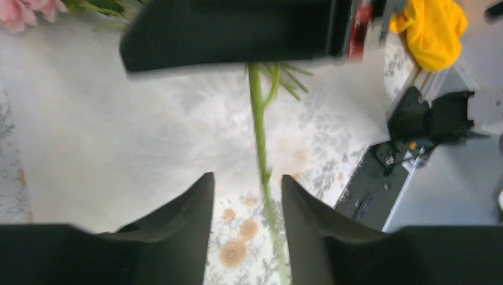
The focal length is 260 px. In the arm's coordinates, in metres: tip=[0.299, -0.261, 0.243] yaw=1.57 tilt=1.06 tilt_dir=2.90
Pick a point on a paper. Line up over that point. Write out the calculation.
Paper: pixel (123, 138)
Where the gripper would land: (187, 179)
Offset right in the image ≈ -0.086 m
Offset up in the image ≈ 0.053 m
Image right, in the arm's axes = (cos(yaw), sin(yaw)) = (cos(1.57), sin(1.57)) = (0.001, 1.000)
Image up, in the arm's axes = (-sin(yaw), cos(yaw)) = (-1.000, 0.001)
Move = offset right × image right + offset up × image up = -0.086 × (0.001, 1.000) + 0.053 × (-1.000, 0.001) = (-0.053, -0.086) m
New position = tip + move = (0.299, -0.261) + (-0.053, -0.086) = (0.246, -0.347) m
Distance to move = √((-0.053)² + (-0.086)²) = 0.101 m
Lined up already (within 0.02 m)? 0.101 ≥ 0.02, so no
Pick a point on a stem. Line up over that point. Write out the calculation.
Stem: pixel (282, 256)
Where the gripper would land: (187, 179)
Offset right in the image ≈ 0.154 m
Offset up in the image ≈ -0.125 m
Image right, in the arm's axes = (cos(yaw), sin(yaw)) = (cos(1.57), sin(1.57)) = (0.001, 1.000)
Image up, in the arm's axes = (-sin(yaw), cos(yaw)) = (-1.000, 0.001)
Move = offset right × image right + offset up × image up = 0.154 × (0.001, 1.000) + (-0.125) × (-1.000, 0.001) = (0.125, 0.154) m
New position = tip + move = (0.299, -0.261) + (0.125, 0.154) = (0.424, -0.107) m
Distance to move = √(0.125² + 0.154²) = 0.198 m
Lined up already (within 0.02 m)? 0.198 ≥ 0.02, so no
